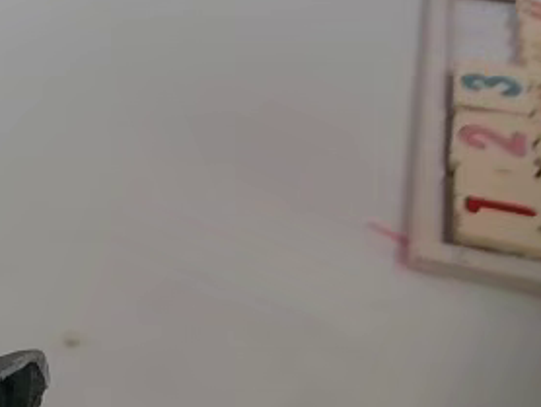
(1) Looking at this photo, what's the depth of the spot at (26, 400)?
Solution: 0.09m or so.
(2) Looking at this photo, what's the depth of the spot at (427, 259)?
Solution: 0.21m or so.
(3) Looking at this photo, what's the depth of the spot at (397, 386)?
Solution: 0.17m or so.
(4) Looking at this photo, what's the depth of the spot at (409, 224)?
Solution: 0.22m or so.
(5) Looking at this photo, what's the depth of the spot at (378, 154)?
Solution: 0.25m or so.
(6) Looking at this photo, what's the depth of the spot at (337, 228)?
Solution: 0.22m or so.
